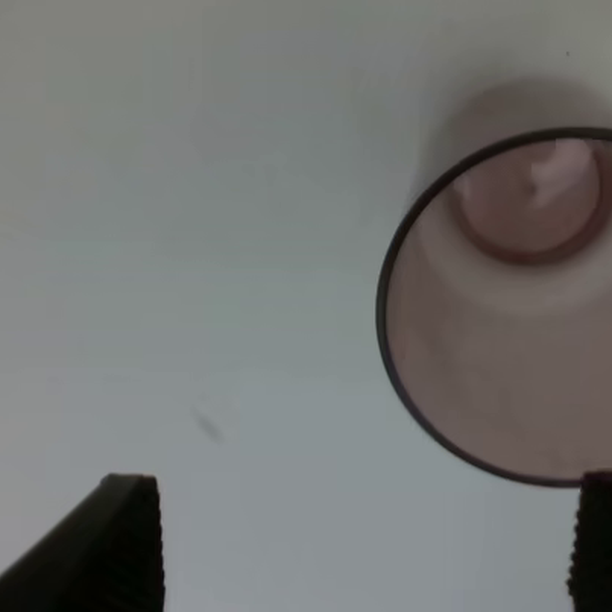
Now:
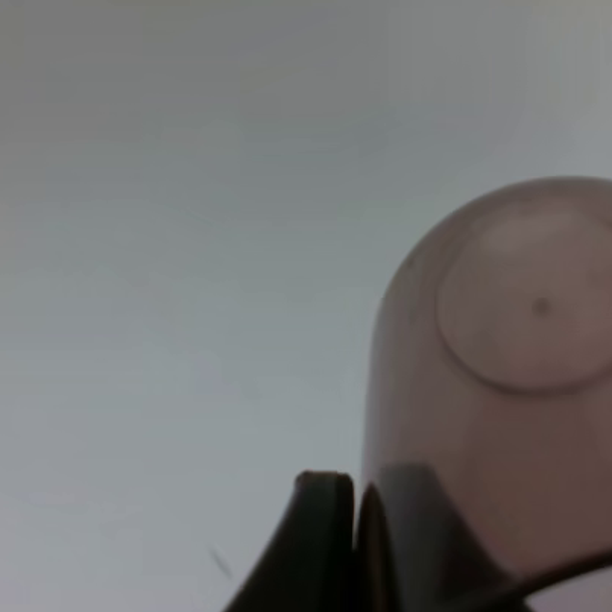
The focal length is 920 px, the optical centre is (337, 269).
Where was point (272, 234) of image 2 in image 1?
[220, 83]
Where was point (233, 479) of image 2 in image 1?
[217, 345]
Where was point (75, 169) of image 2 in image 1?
[27, 38]
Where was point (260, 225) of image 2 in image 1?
[208, 75]
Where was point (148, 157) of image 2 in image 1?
[92, 16]
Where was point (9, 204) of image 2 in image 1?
out of view
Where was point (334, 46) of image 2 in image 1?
out of view
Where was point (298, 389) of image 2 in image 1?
[267, 244]
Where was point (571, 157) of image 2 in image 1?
out of view
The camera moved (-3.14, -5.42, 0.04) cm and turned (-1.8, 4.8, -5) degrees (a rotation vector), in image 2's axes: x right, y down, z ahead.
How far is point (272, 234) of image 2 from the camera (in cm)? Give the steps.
In image 1: (220, 83)
Lens distortion: small
Corrected for the turn = (220, 83) rotated by (1.8, -4.8, 5) degrees = (158, 37)
Parallax in y = 37 - 234 = -197 px
Pixels from centre = 37 - 269 = -232 px
Depth = (focal length × move down - pixels from centre × move ahead) / parallax = (920 × (-5.42) - (-232) × 0.04) / (-197) = (-4986.4 - (-9.28)) / (-197) = -4977.12 / (-197) = 25.3 cm
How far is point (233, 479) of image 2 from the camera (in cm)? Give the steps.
In image 1: (217, 345)
Lens distortion: small
Corrected for the turn = (217, 345) rotated by (1.8, -4.8, 5) degrees = (133, 303)
Parallax in y = 303 - 479 = -176 px
Pixels from centre = 303 - 269 = 34 px
Depth = (focal length × move down - pixels from centre × move ahead) / parallax = (920 × (-5.42) - 34 × 0.04) / (-176) = (-4986.4 - 1.36) / (-176) = -4987.76 / (-176) = 28.3 cm
